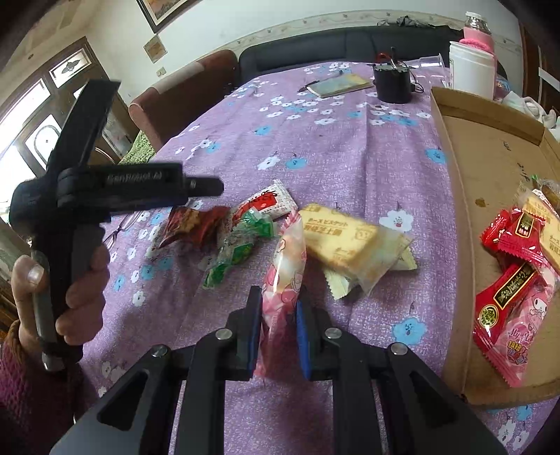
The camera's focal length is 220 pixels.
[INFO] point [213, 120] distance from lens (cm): 39
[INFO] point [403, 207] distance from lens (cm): 14
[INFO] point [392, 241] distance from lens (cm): 11
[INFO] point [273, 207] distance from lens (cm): 17
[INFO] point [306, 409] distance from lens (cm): 9
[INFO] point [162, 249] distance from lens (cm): 20
